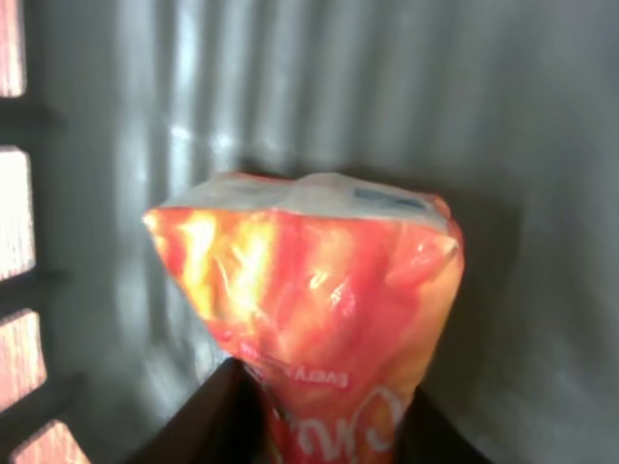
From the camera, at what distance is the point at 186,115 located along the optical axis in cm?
9.0

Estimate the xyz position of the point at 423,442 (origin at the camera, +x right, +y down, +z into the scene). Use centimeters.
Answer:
(1.7, 3.1, 6.1)

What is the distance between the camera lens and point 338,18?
8.0 centimetres

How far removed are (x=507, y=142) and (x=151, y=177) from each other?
7.6 cm

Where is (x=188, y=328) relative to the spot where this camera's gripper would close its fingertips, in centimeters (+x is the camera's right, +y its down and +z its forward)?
(-2.9, -1.1, 0.7)

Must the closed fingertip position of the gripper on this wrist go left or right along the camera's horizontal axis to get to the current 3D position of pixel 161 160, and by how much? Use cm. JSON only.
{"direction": "left", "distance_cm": 3.3}

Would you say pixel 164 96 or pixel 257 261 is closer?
pixel 257 261

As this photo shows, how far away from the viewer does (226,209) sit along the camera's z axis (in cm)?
6.9

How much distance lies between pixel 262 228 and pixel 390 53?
0.140 feet

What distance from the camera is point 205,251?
0.229 ft

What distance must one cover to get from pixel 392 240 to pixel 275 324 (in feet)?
0.074

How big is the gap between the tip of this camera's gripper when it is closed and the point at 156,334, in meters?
0.040

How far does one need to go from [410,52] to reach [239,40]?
34 millimetres

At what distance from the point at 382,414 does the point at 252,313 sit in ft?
0.086

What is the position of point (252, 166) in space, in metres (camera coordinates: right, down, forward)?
(-0.012, -0.014, 0.090)

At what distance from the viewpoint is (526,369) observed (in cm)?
8.9

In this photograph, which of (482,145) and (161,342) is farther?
(161,342)

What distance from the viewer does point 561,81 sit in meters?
0.075

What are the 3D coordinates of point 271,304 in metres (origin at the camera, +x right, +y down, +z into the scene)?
(-0.006, 0.012, 0.066)

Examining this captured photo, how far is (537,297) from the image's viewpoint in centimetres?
8.5

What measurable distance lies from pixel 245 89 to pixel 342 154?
2.4 centimetres

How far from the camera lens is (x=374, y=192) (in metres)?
0.076

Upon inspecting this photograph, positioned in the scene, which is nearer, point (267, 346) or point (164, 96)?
point (267, 346)

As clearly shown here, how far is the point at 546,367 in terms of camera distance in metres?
0.088
